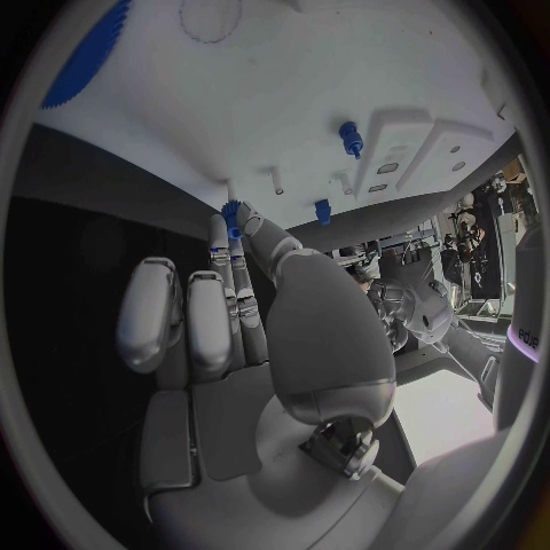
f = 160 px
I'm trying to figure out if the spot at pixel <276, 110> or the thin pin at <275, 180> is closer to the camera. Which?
The spot at pixel <276, 110>.
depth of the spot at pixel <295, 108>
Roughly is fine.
72mm.
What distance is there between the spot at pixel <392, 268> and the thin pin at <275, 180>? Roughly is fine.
1495mm.
